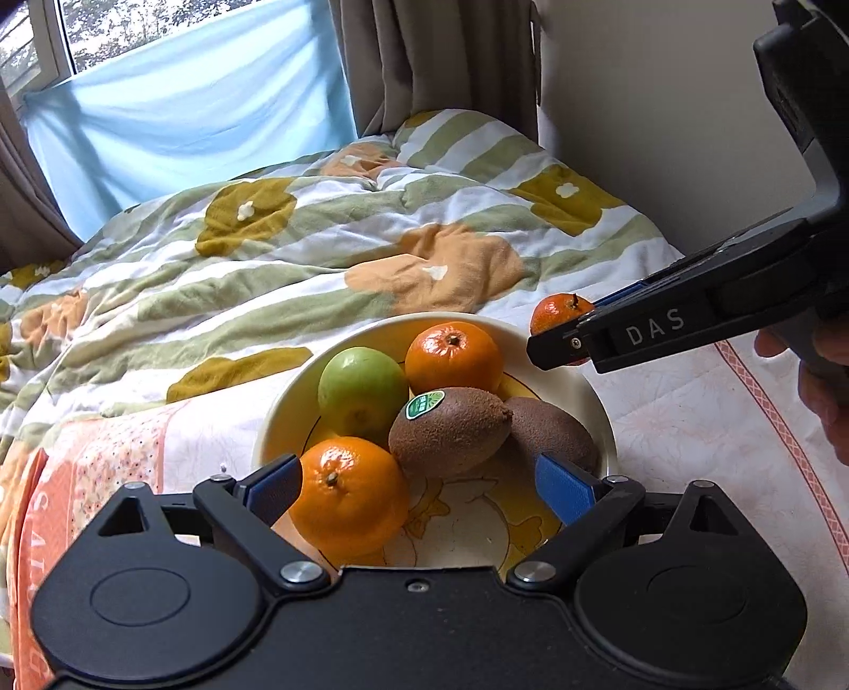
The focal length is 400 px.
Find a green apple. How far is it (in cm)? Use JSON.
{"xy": [364, 389], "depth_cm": 21.4}
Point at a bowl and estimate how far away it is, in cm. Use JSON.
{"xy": [484, 516], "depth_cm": 20.5}
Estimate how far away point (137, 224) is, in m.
0.86
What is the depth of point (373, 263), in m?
0.64
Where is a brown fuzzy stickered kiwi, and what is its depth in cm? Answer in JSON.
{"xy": [443, 432], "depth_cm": 18.3}
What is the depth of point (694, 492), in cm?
8.1
